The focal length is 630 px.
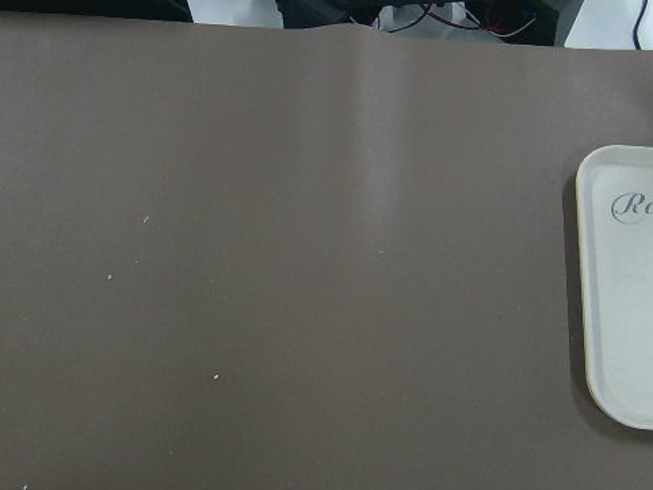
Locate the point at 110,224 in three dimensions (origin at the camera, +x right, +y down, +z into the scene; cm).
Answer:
(-17.4, -1.7, 50.5)

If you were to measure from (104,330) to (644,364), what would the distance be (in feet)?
1.29

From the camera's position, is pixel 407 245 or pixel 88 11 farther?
pixel 88 11

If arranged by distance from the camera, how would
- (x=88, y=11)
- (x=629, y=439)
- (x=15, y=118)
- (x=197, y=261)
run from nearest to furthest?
(x=629, y=439) < (x=197, y=261) < (x=15, y=118) < (x=88, y=11)

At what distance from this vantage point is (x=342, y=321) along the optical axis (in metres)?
0.47

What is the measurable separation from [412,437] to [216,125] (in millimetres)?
302

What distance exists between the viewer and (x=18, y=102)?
1.831 feet

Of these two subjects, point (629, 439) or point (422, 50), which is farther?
point (422, 50)

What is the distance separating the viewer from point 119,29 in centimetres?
58.9

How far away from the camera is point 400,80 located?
0.56 meters

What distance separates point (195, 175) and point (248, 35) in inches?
5.89

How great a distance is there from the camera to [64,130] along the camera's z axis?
1.784ft

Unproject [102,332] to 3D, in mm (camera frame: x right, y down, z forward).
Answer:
(-169, 66, 468)

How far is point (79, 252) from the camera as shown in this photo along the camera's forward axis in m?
0.50

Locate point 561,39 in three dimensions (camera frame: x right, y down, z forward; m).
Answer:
(0.233, -0.203, 0.639)

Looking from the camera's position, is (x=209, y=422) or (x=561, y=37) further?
(x=561, y=37)

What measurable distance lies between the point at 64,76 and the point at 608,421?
0.53 meters

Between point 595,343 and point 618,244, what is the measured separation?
0.08 m

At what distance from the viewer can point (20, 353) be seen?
463mm

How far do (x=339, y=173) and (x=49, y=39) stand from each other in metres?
0.30

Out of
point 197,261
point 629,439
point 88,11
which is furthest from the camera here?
point 88,11

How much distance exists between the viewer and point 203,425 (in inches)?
17.26

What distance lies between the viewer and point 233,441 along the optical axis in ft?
1.42
